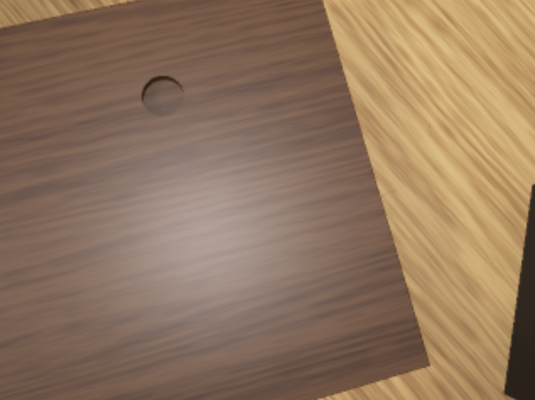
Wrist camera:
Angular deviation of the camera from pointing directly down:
8 deg
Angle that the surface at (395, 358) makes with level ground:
0 deg
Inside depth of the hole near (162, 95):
4 millimeters
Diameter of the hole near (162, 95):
13 millimeters
